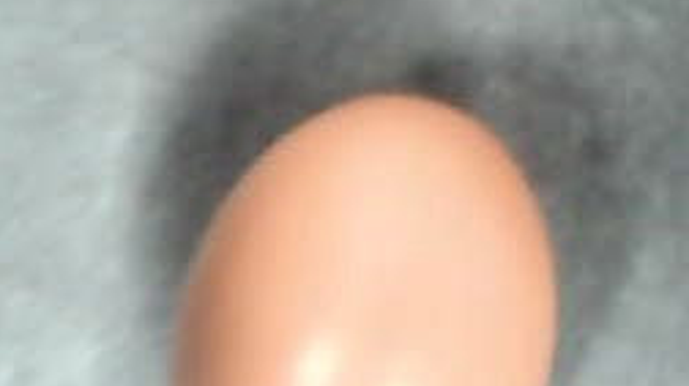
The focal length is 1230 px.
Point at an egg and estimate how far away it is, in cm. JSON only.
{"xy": [365, 349], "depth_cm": 13.3}
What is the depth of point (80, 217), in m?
0.171
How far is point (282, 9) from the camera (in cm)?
16.9
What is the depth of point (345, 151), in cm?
14.0
